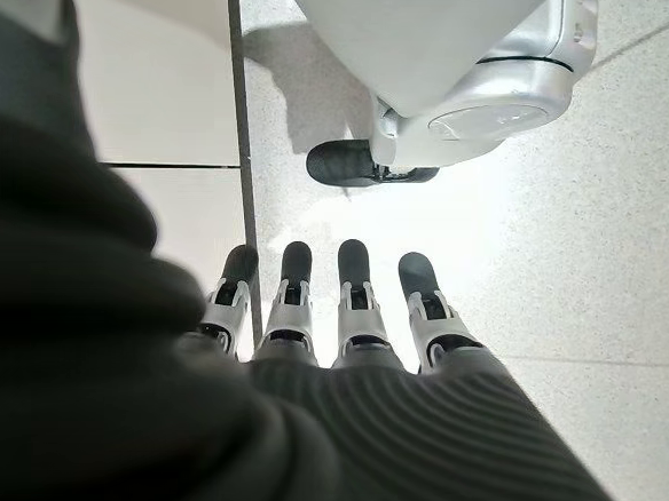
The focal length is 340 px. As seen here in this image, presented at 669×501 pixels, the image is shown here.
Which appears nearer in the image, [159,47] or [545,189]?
[159,47]

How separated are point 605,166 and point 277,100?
440 mm

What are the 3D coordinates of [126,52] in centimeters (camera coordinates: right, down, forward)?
(-18.2, -17.5, 28.4)

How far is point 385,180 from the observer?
0.479m

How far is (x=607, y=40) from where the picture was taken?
0.447 metres

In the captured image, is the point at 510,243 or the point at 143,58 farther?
the point at 510,243

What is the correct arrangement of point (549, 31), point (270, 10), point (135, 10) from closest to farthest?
point (549, 31)
point (135, 10)
point (270, 10)

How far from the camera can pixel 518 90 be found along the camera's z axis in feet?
0.625

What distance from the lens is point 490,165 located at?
48.7 cm

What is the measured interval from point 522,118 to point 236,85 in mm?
379

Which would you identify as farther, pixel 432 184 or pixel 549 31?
pixel 432 184

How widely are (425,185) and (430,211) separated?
36mm

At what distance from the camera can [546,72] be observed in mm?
190

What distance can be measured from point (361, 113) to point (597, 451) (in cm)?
60.6

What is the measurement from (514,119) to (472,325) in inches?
14.83

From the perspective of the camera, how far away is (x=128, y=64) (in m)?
0.287

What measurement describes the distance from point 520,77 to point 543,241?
36.7 centimetres

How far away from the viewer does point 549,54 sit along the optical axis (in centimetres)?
18.7

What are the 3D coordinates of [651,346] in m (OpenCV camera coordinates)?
(0.427, 0.130, 0.503)

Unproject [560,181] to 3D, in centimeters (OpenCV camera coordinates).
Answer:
(29.1, -9.0, 48.1)

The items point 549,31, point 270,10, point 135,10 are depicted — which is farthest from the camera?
point 270,10

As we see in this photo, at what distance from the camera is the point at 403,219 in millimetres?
515

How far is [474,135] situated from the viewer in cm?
24.8
